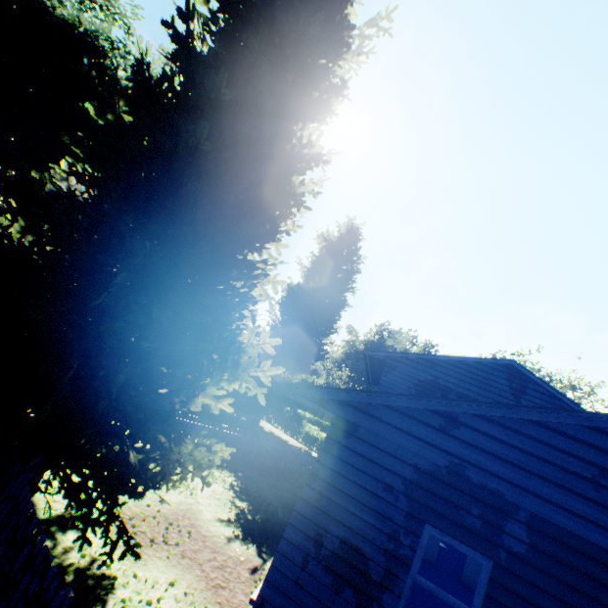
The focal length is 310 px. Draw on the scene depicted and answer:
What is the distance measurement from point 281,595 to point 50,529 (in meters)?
4.74

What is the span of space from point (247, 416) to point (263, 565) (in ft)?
67.4

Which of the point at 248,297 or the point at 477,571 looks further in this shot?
the point at 477,571

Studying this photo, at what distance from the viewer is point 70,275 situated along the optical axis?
5.76 metres

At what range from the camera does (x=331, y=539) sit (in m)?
5.46

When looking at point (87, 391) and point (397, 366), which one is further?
point (397, 366)

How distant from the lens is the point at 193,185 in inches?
242

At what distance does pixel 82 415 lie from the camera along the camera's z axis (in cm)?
453

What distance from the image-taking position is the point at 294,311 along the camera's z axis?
107 ft

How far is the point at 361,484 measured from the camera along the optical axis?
5.69 metres

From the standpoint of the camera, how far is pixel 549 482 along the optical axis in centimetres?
514

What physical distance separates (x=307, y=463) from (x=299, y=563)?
58.5 ft

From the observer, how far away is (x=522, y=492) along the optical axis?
5.16 m

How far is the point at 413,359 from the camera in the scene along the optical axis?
1593cm

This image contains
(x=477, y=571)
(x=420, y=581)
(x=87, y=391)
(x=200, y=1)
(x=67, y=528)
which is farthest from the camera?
(x=477, y=571)

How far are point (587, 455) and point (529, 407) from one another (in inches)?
51.6

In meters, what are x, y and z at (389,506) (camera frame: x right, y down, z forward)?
(1.49, 3.54, 5.47)

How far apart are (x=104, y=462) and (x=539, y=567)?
6.91 meters

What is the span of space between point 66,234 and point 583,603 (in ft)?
34.4

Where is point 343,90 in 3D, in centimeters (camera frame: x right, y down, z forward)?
(110, -598, 881)

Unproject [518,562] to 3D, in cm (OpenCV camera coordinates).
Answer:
(331, 399, 485)

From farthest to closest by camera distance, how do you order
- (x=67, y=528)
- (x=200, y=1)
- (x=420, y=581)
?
(x=200, y=1) → (x=67, y=528) → (x=420, y=581)
